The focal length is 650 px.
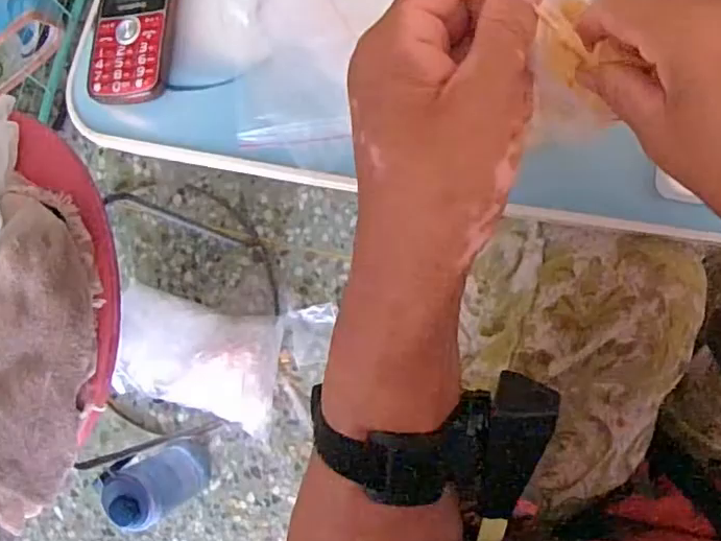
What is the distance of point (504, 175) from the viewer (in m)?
0.215

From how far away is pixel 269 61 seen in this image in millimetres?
371

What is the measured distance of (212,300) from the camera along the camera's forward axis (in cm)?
91.7

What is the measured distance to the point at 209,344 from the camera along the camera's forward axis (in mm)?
802

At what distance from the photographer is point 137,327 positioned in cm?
80.0

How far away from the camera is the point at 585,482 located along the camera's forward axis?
35.5 centimetres

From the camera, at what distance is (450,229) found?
0.707 ft
